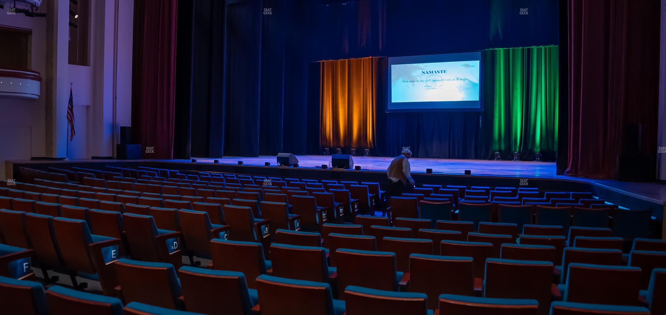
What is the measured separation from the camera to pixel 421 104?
18859mm

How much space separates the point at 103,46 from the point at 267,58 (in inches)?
269

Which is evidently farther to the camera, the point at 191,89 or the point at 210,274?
the point at 191,89

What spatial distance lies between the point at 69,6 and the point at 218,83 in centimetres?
563

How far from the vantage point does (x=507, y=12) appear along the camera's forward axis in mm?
17031

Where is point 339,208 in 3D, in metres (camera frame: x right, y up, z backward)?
(0.10, -0.74, -6.62)

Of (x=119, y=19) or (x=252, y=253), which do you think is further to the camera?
(x=119, y=19)

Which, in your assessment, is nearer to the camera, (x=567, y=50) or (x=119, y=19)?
(x=567, y=50)

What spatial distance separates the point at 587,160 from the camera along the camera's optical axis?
10.6 meters

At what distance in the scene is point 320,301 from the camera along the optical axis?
2.19 m

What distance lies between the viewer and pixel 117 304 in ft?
6.46

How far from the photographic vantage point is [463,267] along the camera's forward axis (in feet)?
9.03

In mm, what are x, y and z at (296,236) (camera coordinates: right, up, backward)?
(-309, -666, -3854)

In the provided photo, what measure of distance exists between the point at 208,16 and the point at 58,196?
47.3 feet

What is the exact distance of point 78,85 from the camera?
16.1 m

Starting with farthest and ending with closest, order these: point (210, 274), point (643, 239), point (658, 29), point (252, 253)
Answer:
point (658, 29), point (643, 239), point (252, 253), point (210, 274)

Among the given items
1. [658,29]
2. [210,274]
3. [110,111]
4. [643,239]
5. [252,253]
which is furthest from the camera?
[110,111]

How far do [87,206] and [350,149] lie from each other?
54.7 ft

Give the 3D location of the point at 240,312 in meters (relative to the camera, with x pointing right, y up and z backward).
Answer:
(-0.50, -0.83, -2.45)

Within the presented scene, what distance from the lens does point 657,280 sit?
2.50 m

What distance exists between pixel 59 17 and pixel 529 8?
16.4 metres

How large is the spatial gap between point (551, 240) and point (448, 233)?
85cm

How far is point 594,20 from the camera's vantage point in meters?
10.6
